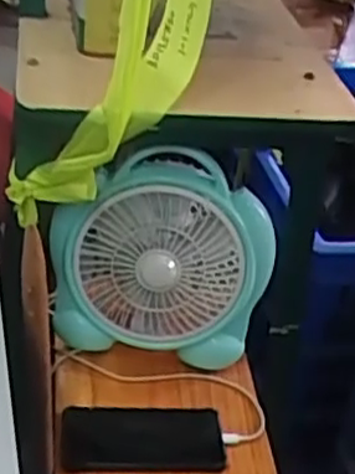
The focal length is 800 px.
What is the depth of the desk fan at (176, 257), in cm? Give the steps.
Opposite edges: (50, 257), (275, 257)
Actual size ~ 25.2 cm
Size in the image = 275 - 50 = 225 px
Depth = focal length * actual size / size in the image = 800 * 25.2 / 225 = 89.6 cm
